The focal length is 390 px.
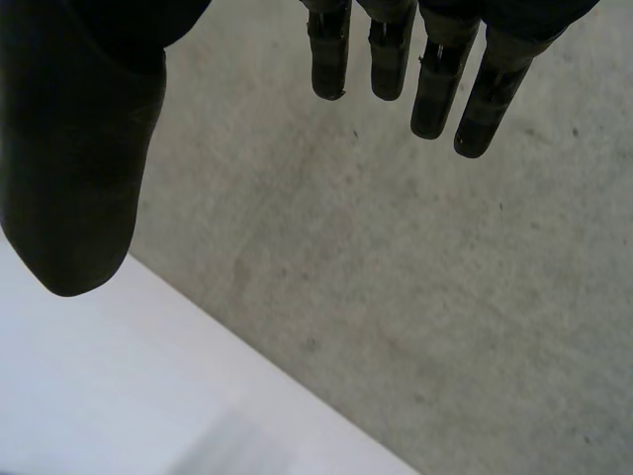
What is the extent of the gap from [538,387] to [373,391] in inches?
10.28

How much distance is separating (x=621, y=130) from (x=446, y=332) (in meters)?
0.401

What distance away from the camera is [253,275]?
71.9 cm

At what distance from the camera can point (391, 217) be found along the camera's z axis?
2.151 ft

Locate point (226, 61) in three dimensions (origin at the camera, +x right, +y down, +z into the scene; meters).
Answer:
(-0.161, -0.319, 0.718)

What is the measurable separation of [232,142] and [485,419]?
25.29 inches

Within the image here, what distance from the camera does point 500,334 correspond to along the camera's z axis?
62.0cm

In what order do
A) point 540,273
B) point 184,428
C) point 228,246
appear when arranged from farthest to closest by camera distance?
point 228,246 > point 540,273 > point 184,428

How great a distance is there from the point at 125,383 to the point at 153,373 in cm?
4.5

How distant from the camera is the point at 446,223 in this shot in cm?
63.4

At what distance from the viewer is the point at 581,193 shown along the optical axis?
23.05 inches

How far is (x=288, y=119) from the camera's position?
69.3 centimetres

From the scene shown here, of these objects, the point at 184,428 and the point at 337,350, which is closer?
the point at 184,428

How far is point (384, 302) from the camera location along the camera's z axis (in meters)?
0.663

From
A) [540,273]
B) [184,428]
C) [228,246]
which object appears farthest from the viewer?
[228,246]

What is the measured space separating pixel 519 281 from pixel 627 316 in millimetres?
156

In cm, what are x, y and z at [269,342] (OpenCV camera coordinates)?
(-8.0, 19.9, 71.5)

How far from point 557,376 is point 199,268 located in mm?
635

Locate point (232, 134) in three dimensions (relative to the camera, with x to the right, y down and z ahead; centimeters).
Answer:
(-14.8, -18.5, 72.0)

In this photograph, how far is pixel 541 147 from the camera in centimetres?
59.6

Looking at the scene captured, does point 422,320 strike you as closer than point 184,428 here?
No

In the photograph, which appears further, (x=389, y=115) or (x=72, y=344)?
(x=389, y=115)

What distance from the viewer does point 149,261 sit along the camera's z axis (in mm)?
769
